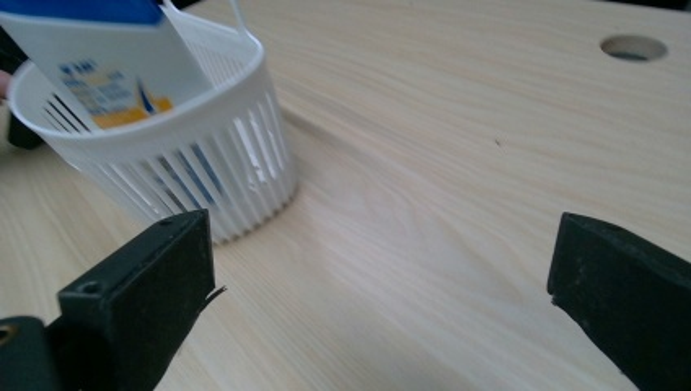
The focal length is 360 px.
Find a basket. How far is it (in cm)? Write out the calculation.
Location: (198, 158)
Edges: (80, 171), (273, 92)
Size in pixels = sqrt((273 - 80)**2 + (171 - 92)**2) = 209 px
True size ~ 10.7 cm
Depth = focal length * true size / size in pixels = 360 * 10.7 / 209 = 18.4 cm
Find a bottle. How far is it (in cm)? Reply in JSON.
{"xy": [105, 44], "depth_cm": 13.9}
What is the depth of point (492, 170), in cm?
24.1
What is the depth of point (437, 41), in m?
0.367
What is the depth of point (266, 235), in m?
0.233
